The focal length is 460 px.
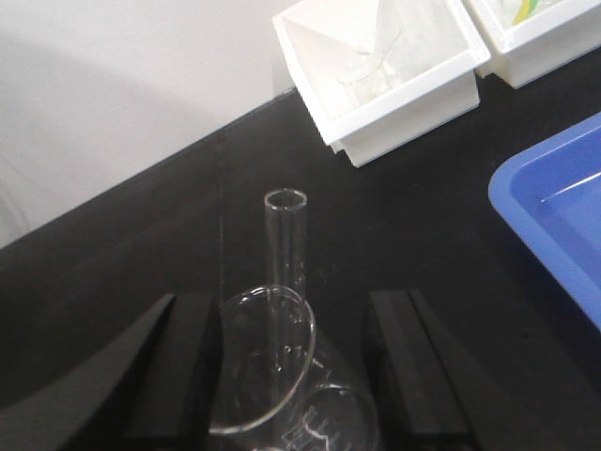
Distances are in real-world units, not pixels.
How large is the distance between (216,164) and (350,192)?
254 millimetres

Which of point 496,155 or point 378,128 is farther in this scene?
point 378,128

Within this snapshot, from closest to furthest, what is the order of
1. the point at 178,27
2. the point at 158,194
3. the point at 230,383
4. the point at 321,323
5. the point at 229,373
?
the point at 229,373, the point at 230,383, the point at 321,323, the point at 178,27, the point at 158,194

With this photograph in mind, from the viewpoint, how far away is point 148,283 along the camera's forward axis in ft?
1.667

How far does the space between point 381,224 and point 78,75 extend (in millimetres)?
479

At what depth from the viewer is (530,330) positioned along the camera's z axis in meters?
0.267

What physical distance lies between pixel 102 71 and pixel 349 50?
33.5cm

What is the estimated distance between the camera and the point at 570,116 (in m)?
0.370

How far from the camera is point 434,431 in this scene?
71mm

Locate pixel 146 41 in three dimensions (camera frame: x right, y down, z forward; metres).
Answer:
(-0.185, -0.222, 0.619)

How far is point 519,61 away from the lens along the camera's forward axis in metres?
0.399

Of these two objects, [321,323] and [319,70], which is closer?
[321,323]

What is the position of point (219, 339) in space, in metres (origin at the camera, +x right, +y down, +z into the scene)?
(-0.016, 0.032, 0.111)

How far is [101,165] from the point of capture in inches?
28.19

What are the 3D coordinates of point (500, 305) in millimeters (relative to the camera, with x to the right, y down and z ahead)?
(134, 60, 287)

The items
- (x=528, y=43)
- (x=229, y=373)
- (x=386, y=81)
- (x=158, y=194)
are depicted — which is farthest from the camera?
(x=158, y=194)

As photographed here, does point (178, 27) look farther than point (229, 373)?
Yes

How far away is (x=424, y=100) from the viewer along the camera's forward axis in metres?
0.411

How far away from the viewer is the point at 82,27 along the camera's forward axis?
23.65 inches

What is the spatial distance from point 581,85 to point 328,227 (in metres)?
0.245

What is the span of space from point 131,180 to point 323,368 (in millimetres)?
521

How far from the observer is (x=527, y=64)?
40.3 cm

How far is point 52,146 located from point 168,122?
0.175 meters
